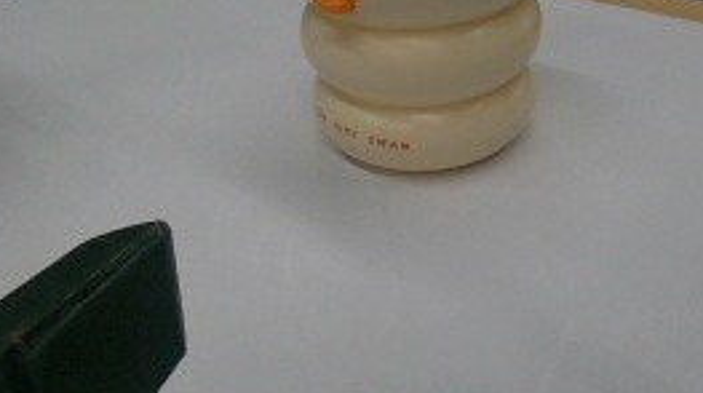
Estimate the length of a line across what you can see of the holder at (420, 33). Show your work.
Real size ≈ 9.4 cm
Opposite edges: (303, 38), (538, 38)
Size in pixels = 538 - 303 = 235 px
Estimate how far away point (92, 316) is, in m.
0.07
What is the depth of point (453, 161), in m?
0.24
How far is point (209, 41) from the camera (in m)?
0.37
